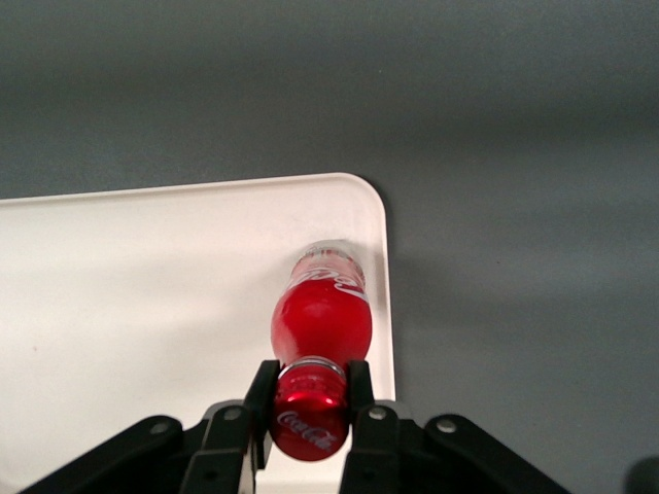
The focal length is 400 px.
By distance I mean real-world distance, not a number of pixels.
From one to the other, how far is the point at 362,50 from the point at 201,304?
22.9 cm

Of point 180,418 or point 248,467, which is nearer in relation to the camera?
point 248,467

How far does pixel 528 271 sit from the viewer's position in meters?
0.300

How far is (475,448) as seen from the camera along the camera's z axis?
0.093 meters

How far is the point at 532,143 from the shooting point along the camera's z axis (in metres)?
0.287

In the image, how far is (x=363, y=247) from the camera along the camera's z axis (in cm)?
30.2

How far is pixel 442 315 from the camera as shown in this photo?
309 millimetres

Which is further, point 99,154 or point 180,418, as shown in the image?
point 180,418

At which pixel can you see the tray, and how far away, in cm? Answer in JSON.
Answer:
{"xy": [135, 310], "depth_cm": 32.1}

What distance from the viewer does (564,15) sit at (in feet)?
0.904

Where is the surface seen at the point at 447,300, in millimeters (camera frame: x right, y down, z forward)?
(88, 41, 307)

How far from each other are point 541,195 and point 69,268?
0.374 metres

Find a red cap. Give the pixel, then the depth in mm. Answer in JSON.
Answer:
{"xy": [307, 419], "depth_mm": 117}

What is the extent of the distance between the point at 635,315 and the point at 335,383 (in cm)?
29.1

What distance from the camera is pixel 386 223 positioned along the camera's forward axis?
302 mm

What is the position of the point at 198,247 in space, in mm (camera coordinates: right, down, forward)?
(-107, 0, 311)

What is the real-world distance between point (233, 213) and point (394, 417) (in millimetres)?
232

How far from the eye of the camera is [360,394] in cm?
12.3

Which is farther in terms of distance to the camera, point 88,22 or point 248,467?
point 88,22
